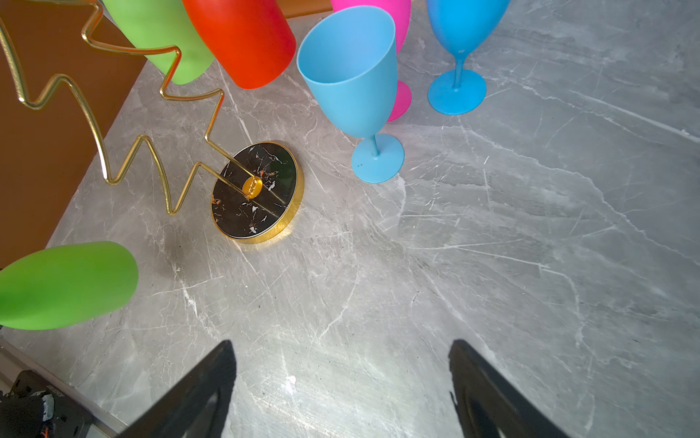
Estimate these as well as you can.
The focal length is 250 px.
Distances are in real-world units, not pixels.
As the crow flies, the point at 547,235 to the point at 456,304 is 5 inches.
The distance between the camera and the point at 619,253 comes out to 9 inches.
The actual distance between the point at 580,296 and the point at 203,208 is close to 20 inches.
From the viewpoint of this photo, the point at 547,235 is 10 inches away.
